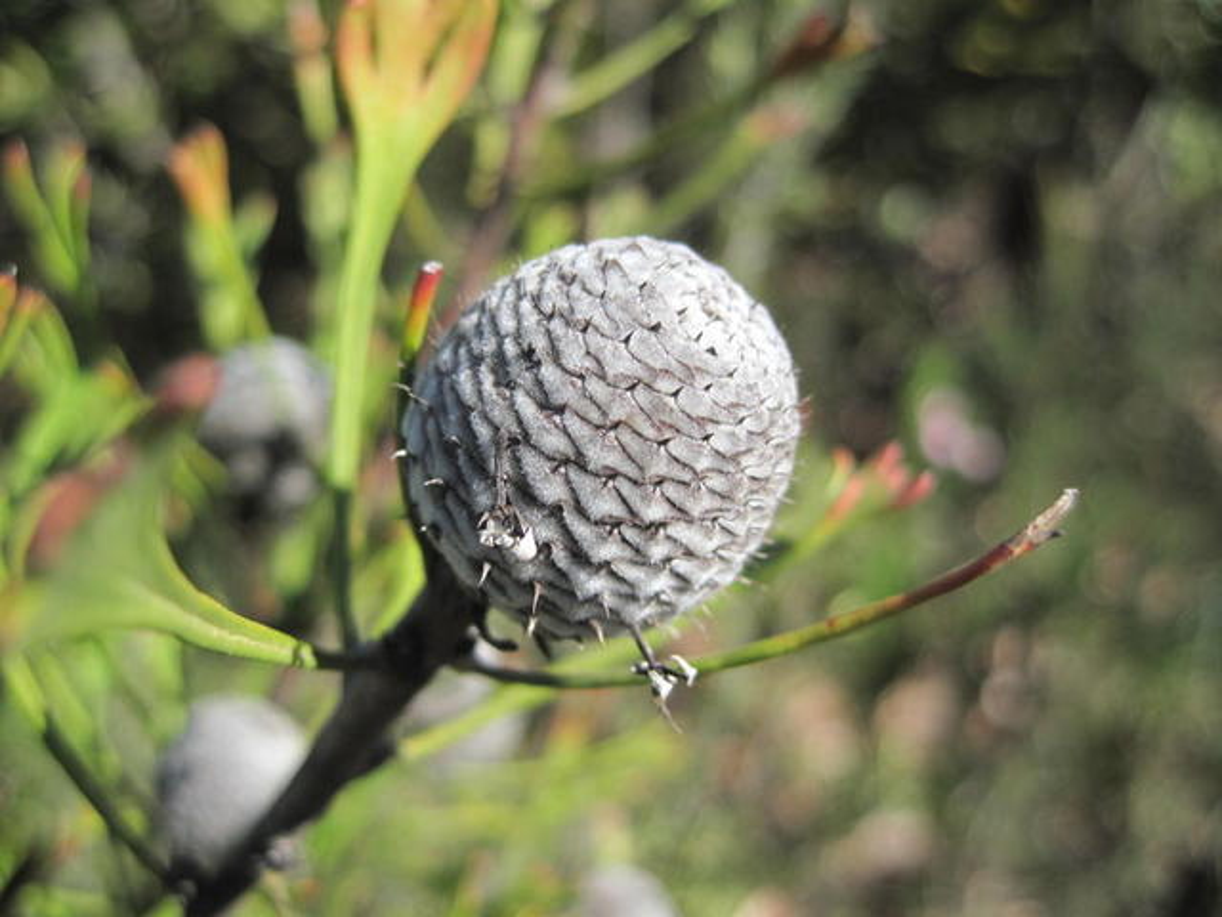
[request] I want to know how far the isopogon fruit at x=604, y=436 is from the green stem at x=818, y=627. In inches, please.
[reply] 0.5 inches
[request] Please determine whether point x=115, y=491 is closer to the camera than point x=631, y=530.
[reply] yes
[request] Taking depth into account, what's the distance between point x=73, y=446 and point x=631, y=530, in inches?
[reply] 1.4 inches
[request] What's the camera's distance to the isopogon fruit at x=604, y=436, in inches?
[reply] 2.9 inches
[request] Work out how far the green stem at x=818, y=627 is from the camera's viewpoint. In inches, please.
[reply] 3.0 inches
